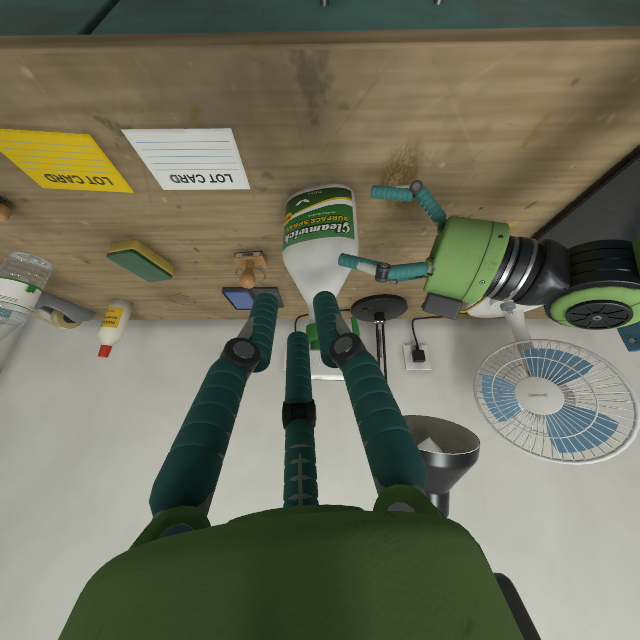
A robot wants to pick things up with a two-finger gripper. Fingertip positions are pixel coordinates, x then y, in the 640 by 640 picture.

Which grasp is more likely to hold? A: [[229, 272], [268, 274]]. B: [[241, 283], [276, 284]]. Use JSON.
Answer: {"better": "A", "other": "misses"}

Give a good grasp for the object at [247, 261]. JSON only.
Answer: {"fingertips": [[238, 273], [258, 271]]}

